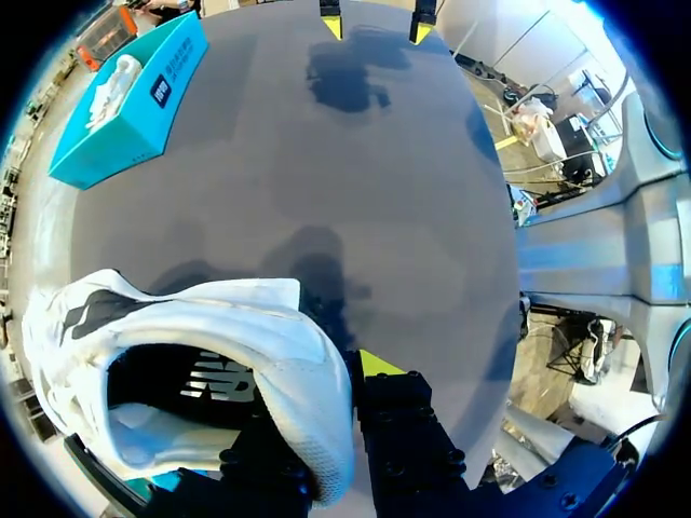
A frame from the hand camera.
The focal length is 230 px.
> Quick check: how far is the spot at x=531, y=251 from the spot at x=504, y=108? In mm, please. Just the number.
1835
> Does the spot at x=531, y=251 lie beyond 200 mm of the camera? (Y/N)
Y.
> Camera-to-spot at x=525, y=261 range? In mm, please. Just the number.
568
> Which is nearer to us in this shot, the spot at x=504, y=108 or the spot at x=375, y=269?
spot at x=375, y=269
